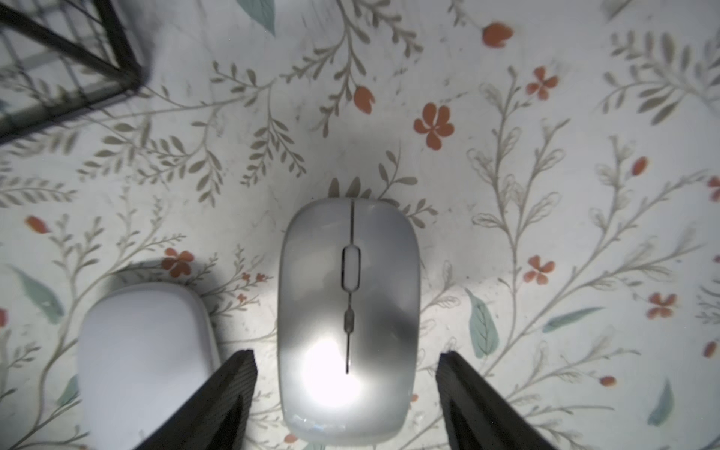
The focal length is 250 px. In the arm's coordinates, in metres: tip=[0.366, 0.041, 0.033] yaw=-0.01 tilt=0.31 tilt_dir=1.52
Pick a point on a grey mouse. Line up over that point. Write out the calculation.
Grey mouse: at (348, 291)
Going straight down, the gripper lands at: (351, 359)
Error right in the picture ≈ 0.000 m
Error up in the picture ≈ 0.026 m
Picture right, in the arm's axes = (cos(yaw), sin(yaw)) = (cos(-0.01), sin(-0.01)) = (1.000, -0.010)
Picture up, in the arm's axes = (-sin(yaw), cos(yaw)) = (0.010, 1.000)
Move = error right × picture right + error up × picture up = 0.000 × (1.000, -0.010) + 0.026 × (0.010, 1.000) = (0.000, 0.026) m
New position = tip + move = (0.366, 0.041) + (0.000, 0.026) = (0.366, 0.067) m
Length of the move = √(0.000² + 0.026²) = 0.026 m
Lined up before the move (within 0.02 m)? 0.026 ≥ 0.02, so no
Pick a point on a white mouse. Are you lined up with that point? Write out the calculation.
White mouse: at (148, 358)
Going straight down, the gripper lands at: (351, 359)
Error right in the picture ≈ -0.083 m
Error up in the picture ≈ -0.003 m
Picture right, in the arm's axes = (cos(yaw), sin(yaw)) = (cos(-0.01), sin(-0.01)) = (1.000, -0.010)
Picture up, in the arm's axes = (-sin(yaw), cos(yaw)) = (0.010, 1.000)
Move = error right × picture right + error up × picture up = -0.083 × (1.000, -0.010) + (-0.003) × (0.010, 1.000) = (-0.083, -0.002) m
New position = tip + move = (0.366, 0.041) + (-0.083, -0.002) = (0.283, 0.039) m
Length of the move = √((-0.083)² + (-0.002)²) = 0.083 m
Lined up (within 0.02 m)? 0.083 ≥ 0.02, so no
